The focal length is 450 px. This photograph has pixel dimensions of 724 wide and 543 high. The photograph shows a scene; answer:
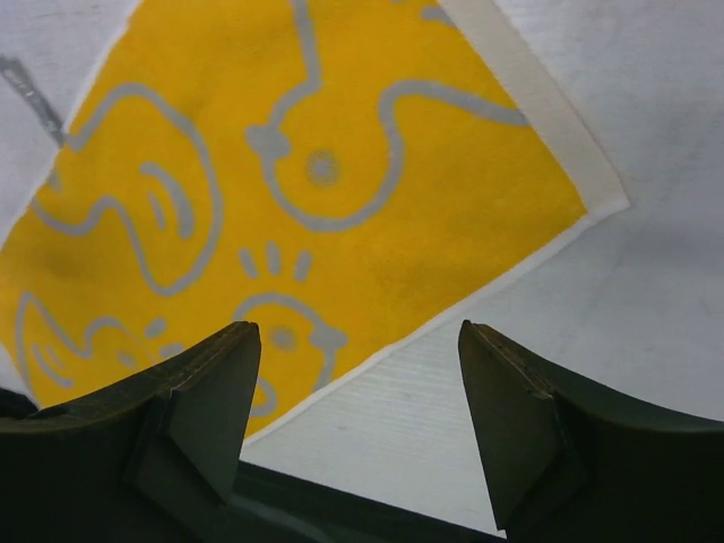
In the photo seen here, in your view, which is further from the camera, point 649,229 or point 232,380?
point 649,229

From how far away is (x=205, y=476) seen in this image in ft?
0.320

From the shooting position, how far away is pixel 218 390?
10.7 cm

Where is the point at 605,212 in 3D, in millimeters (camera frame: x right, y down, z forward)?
(109, -26, 195)

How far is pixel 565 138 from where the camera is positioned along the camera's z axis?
0.191m

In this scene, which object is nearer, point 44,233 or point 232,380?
point 232,380

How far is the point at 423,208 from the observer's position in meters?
0.224

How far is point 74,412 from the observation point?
2.86 inches

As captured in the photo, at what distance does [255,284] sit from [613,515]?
0.240 metres

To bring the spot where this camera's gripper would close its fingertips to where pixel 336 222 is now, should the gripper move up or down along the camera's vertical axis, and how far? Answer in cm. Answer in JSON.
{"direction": "up", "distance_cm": 4.5}

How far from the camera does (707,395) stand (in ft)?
0.676

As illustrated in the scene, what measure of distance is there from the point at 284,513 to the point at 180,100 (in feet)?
1.002

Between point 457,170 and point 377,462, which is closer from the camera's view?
point 457,170

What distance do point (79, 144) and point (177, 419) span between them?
279 millimetres

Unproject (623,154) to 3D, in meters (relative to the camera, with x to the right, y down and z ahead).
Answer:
(0.111, -0.049, 0.185)

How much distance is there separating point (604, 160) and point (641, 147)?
14 millimetres

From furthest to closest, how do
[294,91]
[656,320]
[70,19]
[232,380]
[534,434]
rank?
[70,19] > [294,91] > [656,320] > [232,380] > [534,434]

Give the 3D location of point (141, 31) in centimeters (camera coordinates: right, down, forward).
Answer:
(-12.1, -13.3, 24.5)

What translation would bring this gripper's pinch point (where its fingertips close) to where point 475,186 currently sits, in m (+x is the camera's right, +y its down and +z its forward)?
(0.058, -0.058, 0.062)

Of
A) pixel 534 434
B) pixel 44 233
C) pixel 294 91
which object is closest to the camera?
pixel 534 434

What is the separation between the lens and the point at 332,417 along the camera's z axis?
0.967ft

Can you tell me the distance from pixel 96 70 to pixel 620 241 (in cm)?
30.3

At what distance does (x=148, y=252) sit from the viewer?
0.302 metres

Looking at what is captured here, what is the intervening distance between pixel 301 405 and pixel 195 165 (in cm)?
16.8

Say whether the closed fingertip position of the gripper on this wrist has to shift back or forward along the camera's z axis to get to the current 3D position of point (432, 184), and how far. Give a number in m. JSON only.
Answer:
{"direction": "forward", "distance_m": 0.069}

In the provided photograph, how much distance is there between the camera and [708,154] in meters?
0.175

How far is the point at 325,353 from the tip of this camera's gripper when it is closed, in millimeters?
134
